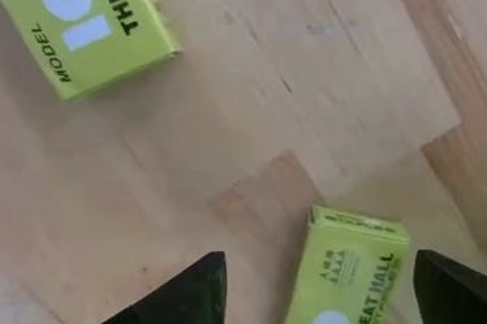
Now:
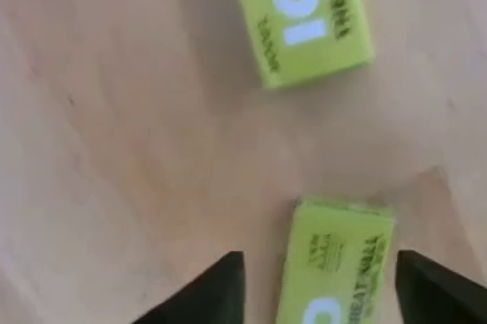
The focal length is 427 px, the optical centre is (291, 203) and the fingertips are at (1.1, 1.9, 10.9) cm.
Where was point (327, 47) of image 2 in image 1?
[118, 46]
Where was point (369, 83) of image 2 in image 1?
[192, 73]
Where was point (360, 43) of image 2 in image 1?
[155, 35]
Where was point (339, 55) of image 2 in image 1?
[134, 52]
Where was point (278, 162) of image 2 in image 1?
[114, 170]
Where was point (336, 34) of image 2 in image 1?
[124, 30]
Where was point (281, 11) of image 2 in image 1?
[54, 12]
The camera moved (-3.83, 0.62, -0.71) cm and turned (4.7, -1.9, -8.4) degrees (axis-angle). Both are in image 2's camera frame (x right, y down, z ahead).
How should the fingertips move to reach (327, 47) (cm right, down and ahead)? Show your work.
Match in image 1: (118, 46)
Lens distortion: small
Without the rotation = (118, 46) rotated by (-4.7, 1.9, 8.4) degrees = (160, 65)
Shift in x = 160 - 327 = -167 px
Pixels from centre = 160 - 291 = -131 px
Depth = (focal length * move right - pixels from centre * move ahead) / shift = (427 * (-3.83) - (-131) * (-0.71)) / (-167) = (-1635.41 - 93.01) / (-167) = -1728.42 / (-167) = 10.3 cm
Right of the camera = (x - centre x) * depth / focal length = (327 - 291) * 10.3 / 427 = 0.9 cm
Down from the camera = (y - centre y) * depth / focal length = (47 - 203) * 10.3 / 427 = -3.8 cm
Offset = (right, down, depth) - fingertips = (0.9, -3.8, 10.3) - (1.1, 1.9, 10.9) = (-0.2, -5.7, -0.6) cm
Between the fingers? no
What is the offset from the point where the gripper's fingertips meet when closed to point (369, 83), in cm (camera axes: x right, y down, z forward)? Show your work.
Match in image 1: (192, 73)
Lens distortion: small
Without the rotation = (192, 73) rotated by (-4.7, 1.9, 8.4) degrees = (226, 99)
Shift in x = 226 - 369 = -143 px
Pixels from centre = 226 - 291 = -65 px
Depth = (focal length * move right - pixels from centre * move ahead) / shift = (427 * (-3.83) - (-65) * (-0.71)) / (-143) = (-1635.41 - 46.15) / (-143) = -1681.56 / (-143) = 11.8 cm
Right of the camera = (x - centre x) * depth / focal length = (369 - 291) * 11.8 / 427 = 2.2 cm
Down from the camera = (y - centre y) * depth / focal length = (83 - 203) * 11.8 / 427 = -3.3 cm
Offset = (right, down, depth) - fingertips = (2.2, -3.3, 11.8) - (1.1, 1.9, 10.9) = (1.1, -5.2, 0.9) cm
Between the fingers? no
